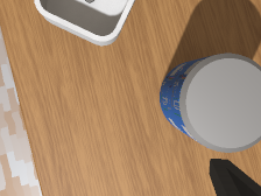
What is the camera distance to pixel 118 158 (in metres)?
0.383

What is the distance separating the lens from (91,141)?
1.247ft

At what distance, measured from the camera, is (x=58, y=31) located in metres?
0.373

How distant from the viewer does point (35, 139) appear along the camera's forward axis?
37.6 centimetres

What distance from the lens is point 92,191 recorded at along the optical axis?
38.2 centimetres

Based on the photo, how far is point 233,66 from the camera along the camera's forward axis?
275 mm

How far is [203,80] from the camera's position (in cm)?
27.4

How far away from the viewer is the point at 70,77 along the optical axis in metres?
0.376
